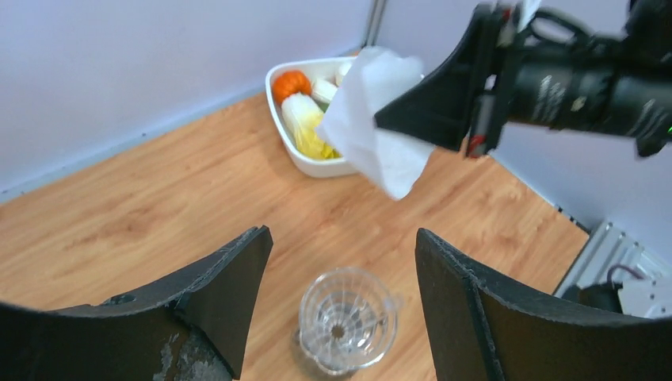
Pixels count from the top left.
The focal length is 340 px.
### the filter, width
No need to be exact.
11 centimetres

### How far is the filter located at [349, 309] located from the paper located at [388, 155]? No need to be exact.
22 centimetres

